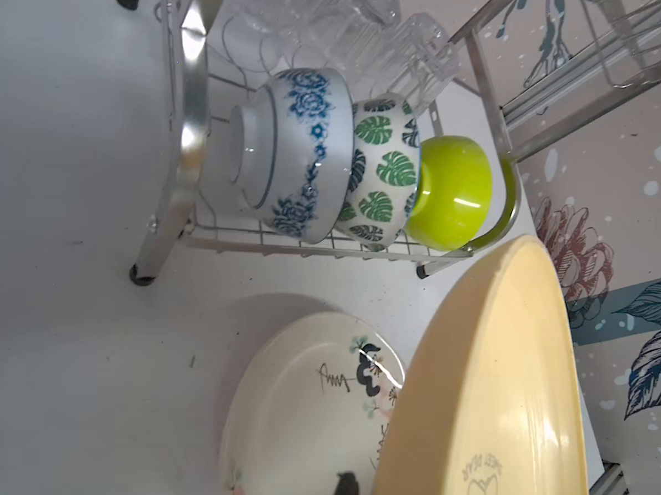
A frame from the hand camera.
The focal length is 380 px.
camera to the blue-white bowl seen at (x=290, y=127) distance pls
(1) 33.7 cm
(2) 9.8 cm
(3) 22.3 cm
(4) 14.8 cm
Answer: 3
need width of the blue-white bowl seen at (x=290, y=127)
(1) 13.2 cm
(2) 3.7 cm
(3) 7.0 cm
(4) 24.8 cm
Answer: 3
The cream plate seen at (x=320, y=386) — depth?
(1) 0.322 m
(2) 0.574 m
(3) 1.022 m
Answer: 1
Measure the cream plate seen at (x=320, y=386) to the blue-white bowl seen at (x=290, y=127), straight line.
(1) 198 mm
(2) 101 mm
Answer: 1
